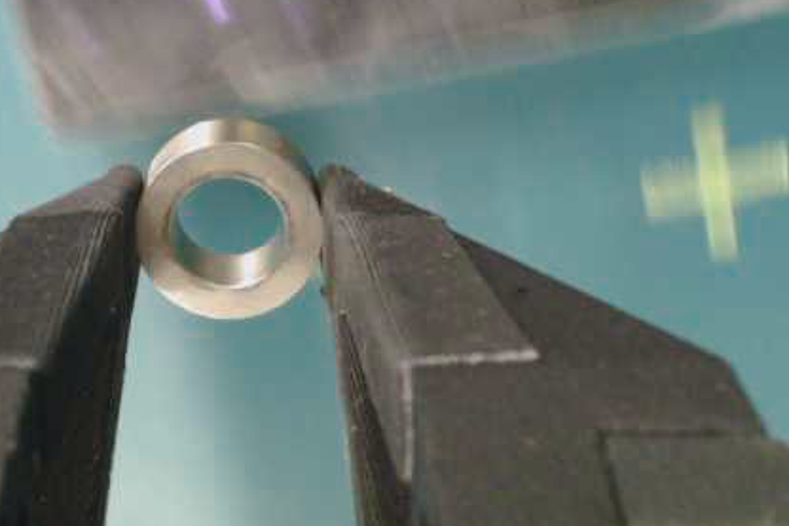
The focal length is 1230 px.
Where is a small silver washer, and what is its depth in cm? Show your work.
Location: (226, 287)
Edges: (229, 120), (229, 318)
Span in pixels = 318 - 120 = 198 px
Real span ≈ 2.6 cm
Depth = focal length · real span / span in pixels = 1230 · 2.6 / 198 = 16.2 cm
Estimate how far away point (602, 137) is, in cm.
23.7
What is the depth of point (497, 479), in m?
0.079
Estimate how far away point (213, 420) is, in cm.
25.8
